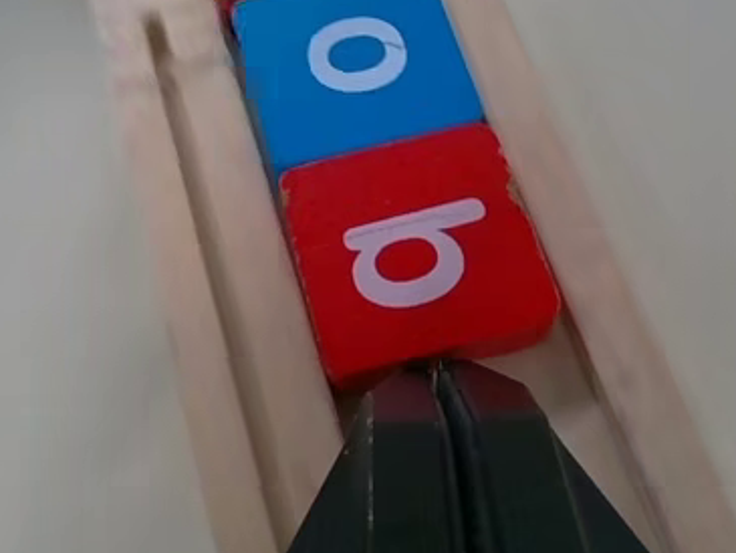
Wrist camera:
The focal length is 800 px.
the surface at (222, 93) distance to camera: 12.6 centimeters
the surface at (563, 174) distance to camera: 11.8 centimeters
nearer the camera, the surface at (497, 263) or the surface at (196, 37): the surface at (497, 263)
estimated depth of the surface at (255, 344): 10.5 centimeters
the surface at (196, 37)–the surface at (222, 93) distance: 1.3 centimeters
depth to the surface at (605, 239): 11.4 centimeters
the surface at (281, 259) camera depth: 11.0 centimeters
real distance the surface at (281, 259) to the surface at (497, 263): 2.9 centimeters
